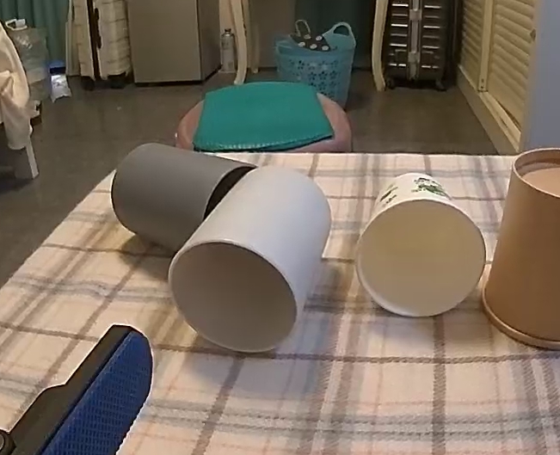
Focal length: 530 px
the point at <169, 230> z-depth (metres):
0.338
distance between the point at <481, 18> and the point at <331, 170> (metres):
1.920
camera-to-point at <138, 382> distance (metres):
0.107
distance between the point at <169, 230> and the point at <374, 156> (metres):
0.238
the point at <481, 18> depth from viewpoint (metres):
2.012
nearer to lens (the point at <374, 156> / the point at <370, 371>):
point at <370, 371>
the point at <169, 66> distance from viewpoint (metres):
2.698
